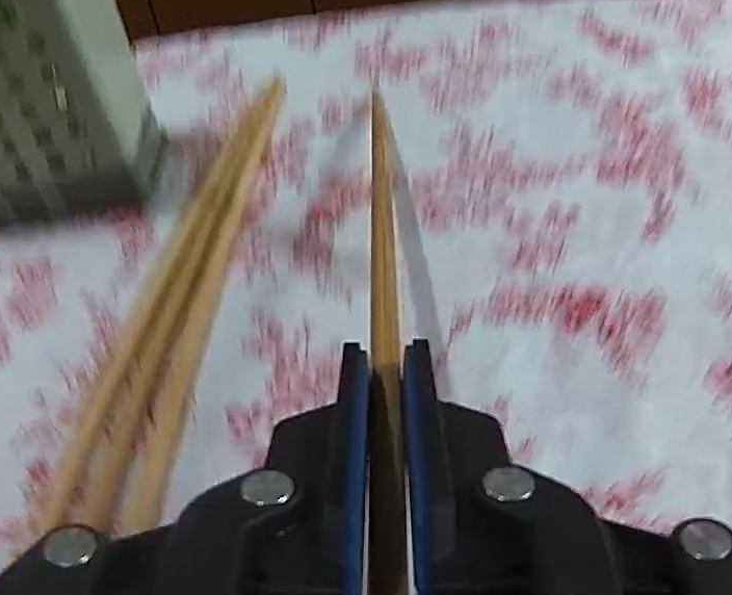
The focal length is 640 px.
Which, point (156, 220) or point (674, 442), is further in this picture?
point (156, 220)

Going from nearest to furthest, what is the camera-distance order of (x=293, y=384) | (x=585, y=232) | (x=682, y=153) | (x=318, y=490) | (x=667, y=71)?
(x=318, y=490)
(x=293, y=384)
(x=585, y=232)
(x=682, y=153)
(x=667, y=71)

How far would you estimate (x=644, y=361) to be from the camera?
0.189 m

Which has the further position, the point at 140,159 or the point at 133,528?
the point at 140,159

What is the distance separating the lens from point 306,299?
22.6 centimetres

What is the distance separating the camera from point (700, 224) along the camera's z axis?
8.74 inches

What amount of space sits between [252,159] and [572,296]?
150 mm

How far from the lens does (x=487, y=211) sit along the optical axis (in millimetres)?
243

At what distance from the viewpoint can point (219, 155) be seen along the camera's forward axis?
0.287 meters

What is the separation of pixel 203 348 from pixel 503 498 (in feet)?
0.512

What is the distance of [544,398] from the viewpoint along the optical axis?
18.8cm

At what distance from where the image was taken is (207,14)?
1337mm

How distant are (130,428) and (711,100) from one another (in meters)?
0.292

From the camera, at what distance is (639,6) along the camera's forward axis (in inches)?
13.24

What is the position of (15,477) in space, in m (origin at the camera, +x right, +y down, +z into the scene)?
(-0.119, 0.066, 0.190)

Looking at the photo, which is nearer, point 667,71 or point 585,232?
point 585,232

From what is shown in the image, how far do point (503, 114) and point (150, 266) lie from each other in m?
0.170

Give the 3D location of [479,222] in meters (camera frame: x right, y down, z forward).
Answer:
(0.043, -0.028, 0.239)

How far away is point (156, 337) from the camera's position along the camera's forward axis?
8.68 inches

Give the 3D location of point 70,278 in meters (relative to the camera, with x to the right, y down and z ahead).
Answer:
(-0.124, -0.005, 0.248)

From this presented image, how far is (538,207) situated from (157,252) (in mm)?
153

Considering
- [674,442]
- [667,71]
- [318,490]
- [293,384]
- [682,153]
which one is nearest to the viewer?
[318,490]

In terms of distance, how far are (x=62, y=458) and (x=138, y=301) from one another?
0.069 meters
